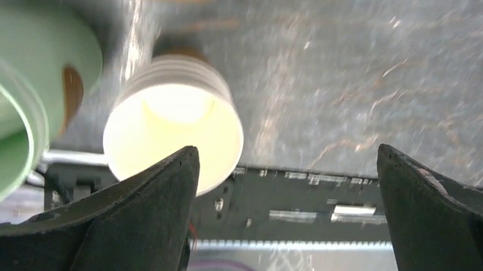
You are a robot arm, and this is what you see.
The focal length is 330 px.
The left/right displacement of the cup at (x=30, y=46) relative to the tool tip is 163 millimeters left.
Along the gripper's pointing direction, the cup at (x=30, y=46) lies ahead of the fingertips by 83 millimeters.
